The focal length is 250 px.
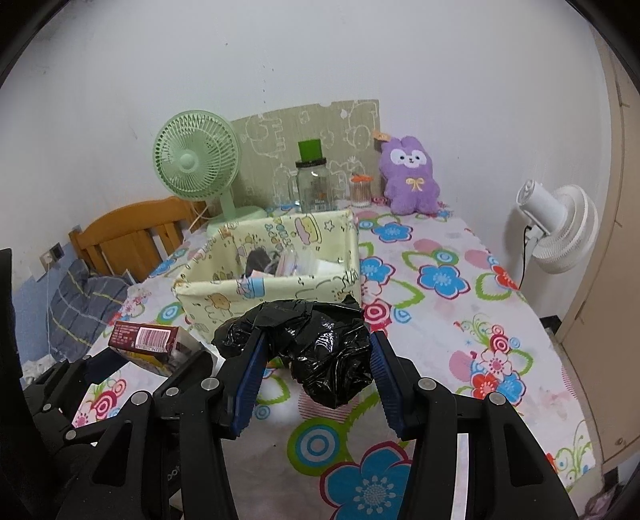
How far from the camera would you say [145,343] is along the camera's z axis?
11.8 cm

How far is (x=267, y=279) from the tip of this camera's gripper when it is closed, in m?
0.101

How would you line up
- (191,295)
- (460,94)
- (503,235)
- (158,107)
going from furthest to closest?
(503,235) > (158,107) > (460,94) > (191,295)

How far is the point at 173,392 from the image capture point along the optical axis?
7.2cm

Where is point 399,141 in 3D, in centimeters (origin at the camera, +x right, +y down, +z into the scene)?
(21.4, -35.0, 55.5)

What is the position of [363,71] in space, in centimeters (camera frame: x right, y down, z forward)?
(11.9, -53.0, 47.2)

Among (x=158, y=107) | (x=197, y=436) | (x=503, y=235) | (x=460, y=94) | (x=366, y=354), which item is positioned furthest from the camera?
(x=503, y=235)

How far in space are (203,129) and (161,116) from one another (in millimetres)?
377

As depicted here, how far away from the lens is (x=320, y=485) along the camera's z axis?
14.2 centimetres

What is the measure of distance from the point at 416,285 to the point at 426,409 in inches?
11.30

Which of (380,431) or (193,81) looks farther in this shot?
(193,81)

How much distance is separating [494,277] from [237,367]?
1.257 feet

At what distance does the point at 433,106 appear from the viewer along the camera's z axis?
19.71 inches

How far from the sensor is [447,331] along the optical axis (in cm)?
25.2

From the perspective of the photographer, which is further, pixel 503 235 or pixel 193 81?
pixel 503 235

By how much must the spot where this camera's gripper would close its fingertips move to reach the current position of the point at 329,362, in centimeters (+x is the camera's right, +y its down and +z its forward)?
(0.4, 0.4, -2.2)

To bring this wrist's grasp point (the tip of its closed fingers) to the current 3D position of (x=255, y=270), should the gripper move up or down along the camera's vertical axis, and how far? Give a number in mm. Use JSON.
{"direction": "up", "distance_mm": 41}

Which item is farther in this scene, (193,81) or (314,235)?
(193,81)

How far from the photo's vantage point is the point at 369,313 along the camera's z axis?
30.0cm

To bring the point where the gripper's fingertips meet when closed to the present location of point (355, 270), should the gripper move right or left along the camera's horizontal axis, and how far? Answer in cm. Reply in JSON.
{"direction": "right", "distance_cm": 3.0}

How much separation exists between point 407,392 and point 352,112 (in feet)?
2.196

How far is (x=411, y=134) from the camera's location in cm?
55.9

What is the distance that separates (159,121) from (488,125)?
1.020m

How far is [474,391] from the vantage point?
184mm

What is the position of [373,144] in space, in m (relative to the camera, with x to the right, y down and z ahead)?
(0.149, -0.352, 0.591)

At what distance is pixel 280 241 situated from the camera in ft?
1.162

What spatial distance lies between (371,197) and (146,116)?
786mm
